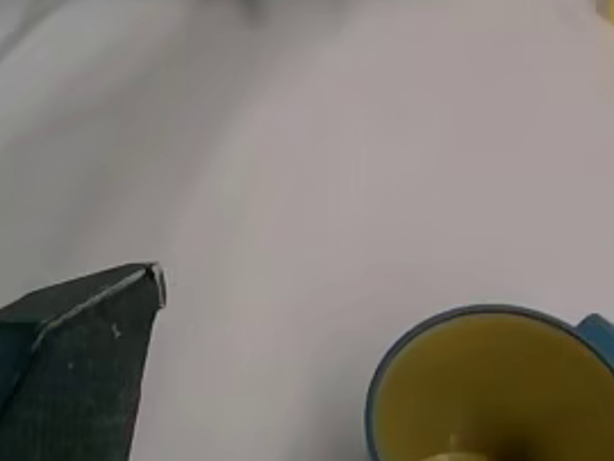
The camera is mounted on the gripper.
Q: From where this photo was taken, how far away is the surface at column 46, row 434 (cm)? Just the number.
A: 7.6
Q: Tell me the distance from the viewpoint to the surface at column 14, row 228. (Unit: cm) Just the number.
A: 40.4
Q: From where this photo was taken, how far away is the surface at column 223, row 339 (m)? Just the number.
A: 0.367
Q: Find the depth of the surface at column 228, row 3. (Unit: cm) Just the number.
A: 52.0
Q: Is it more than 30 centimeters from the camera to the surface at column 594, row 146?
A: yes
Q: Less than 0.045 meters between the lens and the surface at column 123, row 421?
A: no
